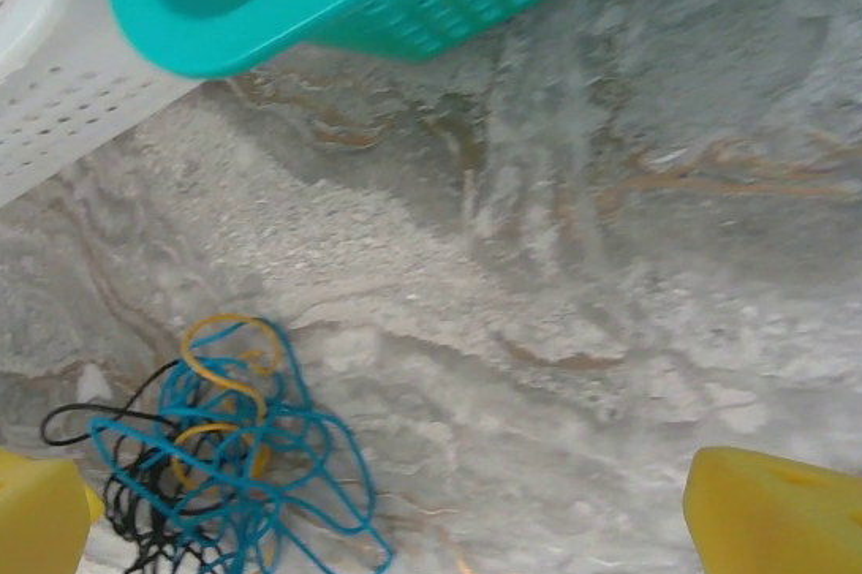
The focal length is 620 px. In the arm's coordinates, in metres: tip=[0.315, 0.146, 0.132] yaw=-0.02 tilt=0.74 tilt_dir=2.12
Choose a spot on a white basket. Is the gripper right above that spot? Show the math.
White basket: at (5, 71)
Spot straight below the gripper: (544, 412)
Gap right in the picture ≈ -0.108 m
Gap up in the picture ≈ 0.093 m
Picture right, in the arm's axes = (cos(yaw), sin(yaw)) = (cos(-0.02), sin(-0.02)) = (1.000, -0.020)
Picture up, in the arm's axes = (-sin(yaw), cos(yaw)) = (0.020, 1.000)
Move = gap right * picture right + gap up * picture up = -0.108 * (1.000, -0.020) + 0.093 * (0.020, 1.000) = (-0.106, 0.095) m
Goal = tip + move = (0.315, 0.146) + (-0.106, 0.095) = (0.209, 0.241) m
Length of the move = sqrt((-0.106)^2 + 0.095^2) = 0.142 m
Lined up (within 0.02 m)? 0.142 >= 0.02, so no
